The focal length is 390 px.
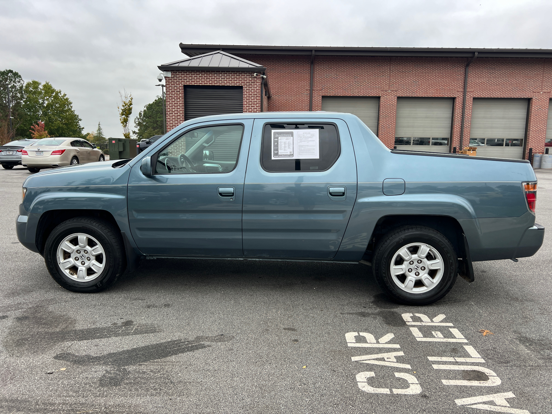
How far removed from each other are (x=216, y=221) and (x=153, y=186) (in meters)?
0.72

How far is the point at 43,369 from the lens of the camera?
2.65m

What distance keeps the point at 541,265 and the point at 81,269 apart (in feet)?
18.5

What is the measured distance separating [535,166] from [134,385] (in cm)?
2757

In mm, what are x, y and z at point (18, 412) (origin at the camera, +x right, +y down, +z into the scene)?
(-1473, 1176, 2209)

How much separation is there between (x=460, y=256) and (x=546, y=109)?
25508 mm

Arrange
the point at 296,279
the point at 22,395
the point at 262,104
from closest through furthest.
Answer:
the point at 22,395, the point at 296,279, the point at 262,104

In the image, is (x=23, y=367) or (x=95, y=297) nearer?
(x=23, y=367)

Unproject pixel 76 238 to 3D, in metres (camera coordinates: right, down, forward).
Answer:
(-2.11, 0.34, 4.06)

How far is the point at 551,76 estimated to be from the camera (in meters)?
23.4

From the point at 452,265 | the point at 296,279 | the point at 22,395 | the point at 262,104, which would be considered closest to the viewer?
the point at 22,395

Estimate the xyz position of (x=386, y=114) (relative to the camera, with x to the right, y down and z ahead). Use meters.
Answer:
(6.68, -5.57, 23.30)

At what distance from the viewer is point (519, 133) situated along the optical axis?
79.6 feet

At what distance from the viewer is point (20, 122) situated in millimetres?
70125

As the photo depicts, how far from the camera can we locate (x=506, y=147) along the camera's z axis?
80.6ft

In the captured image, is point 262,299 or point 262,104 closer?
point 262,299

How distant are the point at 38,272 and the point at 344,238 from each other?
12.2 feet

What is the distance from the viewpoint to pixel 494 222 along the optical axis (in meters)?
3.59

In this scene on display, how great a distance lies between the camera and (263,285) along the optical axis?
14.1 feet

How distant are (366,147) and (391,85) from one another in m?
21.4

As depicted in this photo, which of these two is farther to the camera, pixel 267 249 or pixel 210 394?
pixel 267 249

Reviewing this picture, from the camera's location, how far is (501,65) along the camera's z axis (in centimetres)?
2303

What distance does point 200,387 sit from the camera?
96.8 inches
